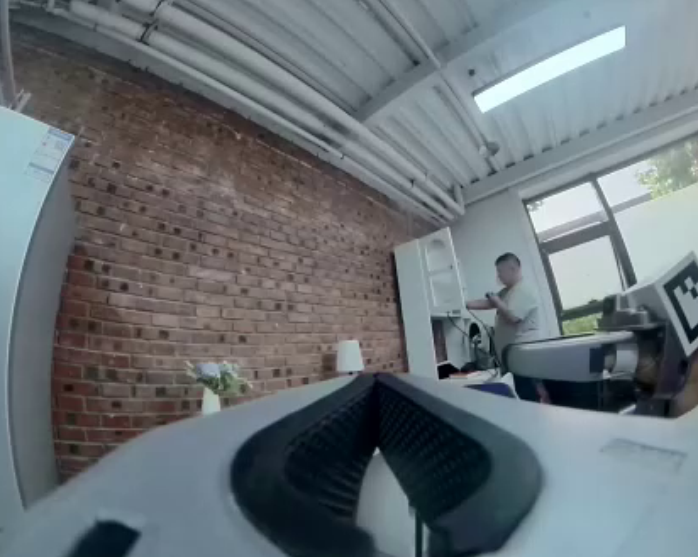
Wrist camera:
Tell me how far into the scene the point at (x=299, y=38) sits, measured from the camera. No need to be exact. 4 ft.
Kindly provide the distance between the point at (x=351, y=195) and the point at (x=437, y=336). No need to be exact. 5 ft.
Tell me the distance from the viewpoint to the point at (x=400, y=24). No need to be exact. 4 ft.
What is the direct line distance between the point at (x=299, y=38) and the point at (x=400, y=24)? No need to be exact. 2 ft.
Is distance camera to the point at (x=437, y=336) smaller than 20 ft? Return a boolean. True
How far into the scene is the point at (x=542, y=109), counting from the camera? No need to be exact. 6 ft.
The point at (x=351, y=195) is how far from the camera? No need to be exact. 7 ft.
